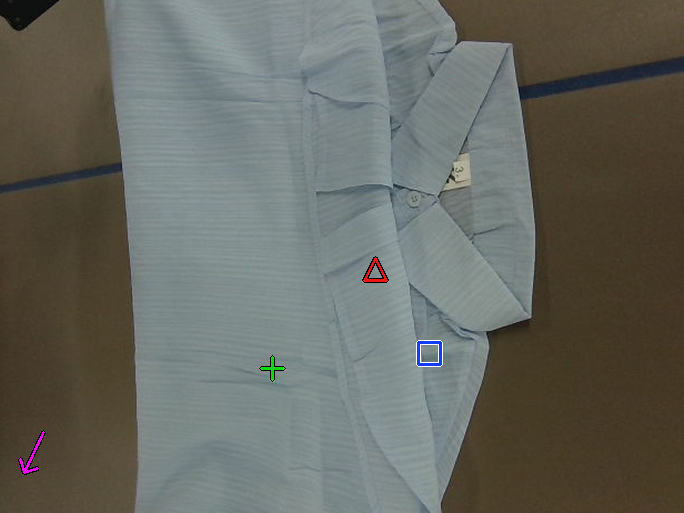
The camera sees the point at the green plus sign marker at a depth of 0.439 meters.
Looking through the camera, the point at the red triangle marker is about 0.404 meters away.
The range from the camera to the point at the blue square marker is 0.386 meters.
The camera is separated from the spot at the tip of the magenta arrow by 0.565 meters.
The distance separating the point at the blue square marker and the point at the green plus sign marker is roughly 0.137 meters.
